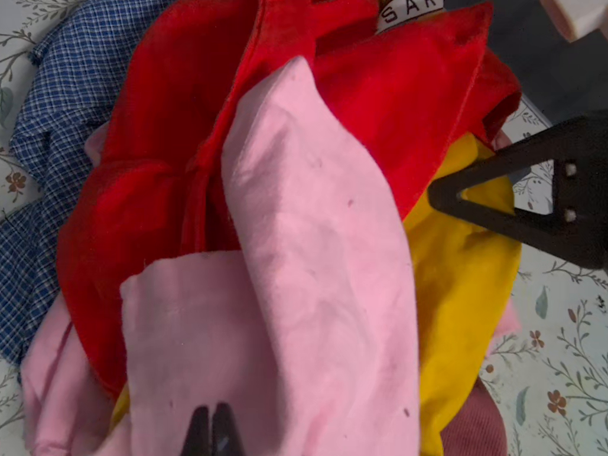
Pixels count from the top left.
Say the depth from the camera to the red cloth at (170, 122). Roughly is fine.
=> 8 inches
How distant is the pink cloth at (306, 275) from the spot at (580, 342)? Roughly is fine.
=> 15 inches
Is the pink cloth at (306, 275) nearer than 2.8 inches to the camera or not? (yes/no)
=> No
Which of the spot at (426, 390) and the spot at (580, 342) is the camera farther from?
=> The spot at (580, 342)
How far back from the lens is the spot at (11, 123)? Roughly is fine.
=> 10 inches
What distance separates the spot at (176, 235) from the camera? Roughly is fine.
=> 7 inches
